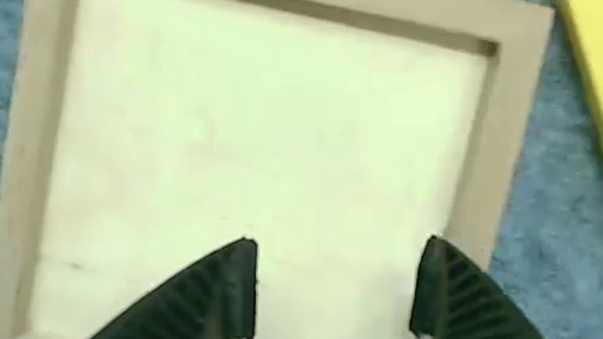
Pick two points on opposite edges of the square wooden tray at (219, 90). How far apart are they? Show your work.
Physical size ≈ 12.1 cm
Opposite edges: (5, 144), (493, 246)
Size in the image = √((493 - 5)² + (246 - 144)²) = 499 px
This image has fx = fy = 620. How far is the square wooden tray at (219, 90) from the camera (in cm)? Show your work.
Distance from the camera = focal length × physical size / size in the image = 620 × 12.1 / 499 = 15.0 cm
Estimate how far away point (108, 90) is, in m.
0.158
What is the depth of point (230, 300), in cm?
10.8
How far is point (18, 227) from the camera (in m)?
0.159
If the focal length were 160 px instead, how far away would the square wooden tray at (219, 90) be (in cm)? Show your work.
Distance from the camera = focal length × physical size / size in the image = 160 × 12.1 / 499 = 3.9 cm
